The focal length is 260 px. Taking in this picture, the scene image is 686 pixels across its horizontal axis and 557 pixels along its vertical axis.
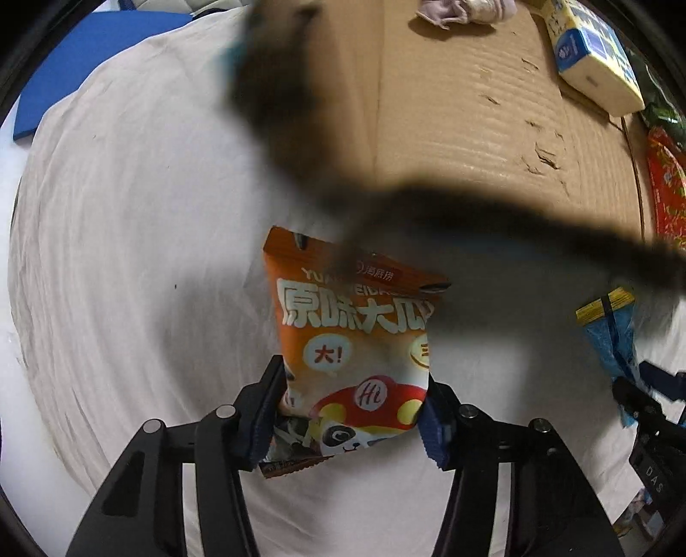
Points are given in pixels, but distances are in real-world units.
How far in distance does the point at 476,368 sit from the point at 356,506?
0.357ft

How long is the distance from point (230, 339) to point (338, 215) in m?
0.079

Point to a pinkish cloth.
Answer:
[463,8]

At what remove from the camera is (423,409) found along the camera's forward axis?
3.43 inches

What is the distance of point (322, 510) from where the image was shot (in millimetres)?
122

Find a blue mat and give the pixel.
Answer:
(86, 56)

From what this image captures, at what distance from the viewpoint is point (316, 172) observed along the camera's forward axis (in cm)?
11.1

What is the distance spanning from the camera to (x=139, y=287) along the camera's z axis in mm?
127

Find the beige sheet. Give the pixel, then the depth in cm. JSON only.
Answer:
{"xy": [128, 223], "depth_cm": 12.3}

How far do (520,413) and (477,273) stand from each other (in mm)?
79

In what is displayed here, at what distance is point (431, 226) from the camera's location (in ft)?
0.354

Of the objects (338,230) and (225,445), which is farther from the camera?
(338,230)

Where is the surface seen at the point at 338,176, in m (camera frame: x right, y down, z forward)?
(-0.003, -0.051, 0.110)

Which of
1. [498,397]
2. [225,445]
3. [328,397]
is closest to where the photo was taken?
[225,445]

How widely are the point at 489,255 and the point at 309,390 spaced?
0.094 m

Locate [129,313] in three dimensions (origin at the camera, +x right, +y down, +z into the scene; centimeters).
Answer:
(-14.0, 1.5, 12.9)

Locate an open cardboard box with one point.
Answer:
[471,107]

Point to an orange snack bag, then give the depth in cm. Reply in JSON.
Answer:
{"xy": [355, 342], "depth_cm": 8.5}

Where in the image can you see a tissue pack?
(596, 56)

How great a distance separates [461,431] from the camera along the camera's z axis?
2.73 inches

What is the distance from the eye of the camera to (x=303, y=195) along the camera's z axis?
0.112m

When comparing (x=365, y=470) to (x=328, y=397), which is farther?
(x=365, y=470)

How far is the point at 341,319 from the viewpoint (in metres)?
0.086
